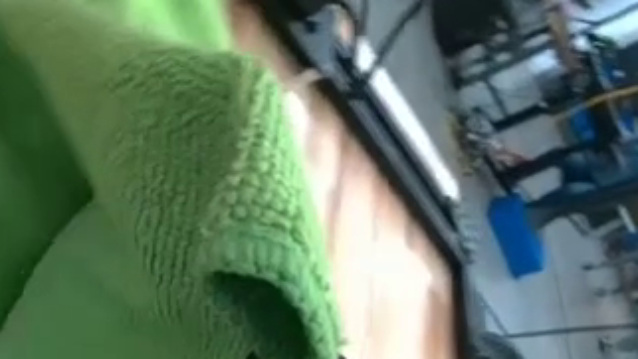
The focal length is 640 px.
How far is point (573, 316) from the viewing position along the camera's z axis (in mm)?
5036

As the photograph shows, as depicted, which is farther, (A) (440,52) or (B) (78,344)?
(A) (440,52)

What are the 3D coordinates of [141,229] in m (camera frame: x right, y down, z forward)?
(-0.033, 0.009, 0.116)

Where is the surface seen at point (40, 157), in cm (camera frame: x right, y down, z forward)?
(-7.2, -0.6, 16.2)

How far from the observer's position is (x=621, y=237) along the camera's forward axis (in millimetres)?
4993

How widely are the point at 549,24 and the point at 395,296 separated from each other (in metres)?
4.68

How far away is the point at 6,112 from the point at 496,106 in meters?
5.07

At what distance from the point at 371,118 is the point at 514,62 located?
4617 millimetres

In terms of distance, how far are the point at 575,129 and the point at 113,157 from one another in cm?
481.7

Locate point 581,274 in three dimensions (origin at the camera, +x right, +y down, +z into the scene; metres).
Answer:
(1.959, 0.732, 5.060)

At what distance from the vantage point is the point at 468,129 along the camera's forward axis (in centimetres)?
486.3

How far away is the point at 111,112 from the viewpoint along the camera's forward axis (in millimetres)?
122

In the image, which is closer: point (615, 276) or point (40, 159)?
point (40, 159)

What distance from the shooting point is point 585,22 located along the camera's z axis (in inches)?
202.44

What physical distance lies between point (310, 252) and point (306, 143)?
17.89 inches

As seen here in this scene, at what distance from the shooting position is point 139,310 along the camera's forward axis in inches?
4.74

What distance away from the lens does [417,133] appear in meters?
0.80

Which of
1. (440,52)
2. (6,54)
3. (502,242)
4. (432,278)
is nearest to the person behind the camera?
(6,54)

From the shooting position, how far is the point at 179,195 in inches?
4.44

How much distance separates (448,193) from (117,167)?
735 mm

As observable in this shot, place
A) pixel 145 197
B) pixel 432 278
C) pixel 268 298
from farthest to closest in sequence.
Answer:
pixel 432 278
pixel 145 197
pixel 268 298

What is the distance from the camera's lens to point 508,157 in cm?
479.8

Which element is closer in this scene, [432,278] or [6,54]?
[6,54]
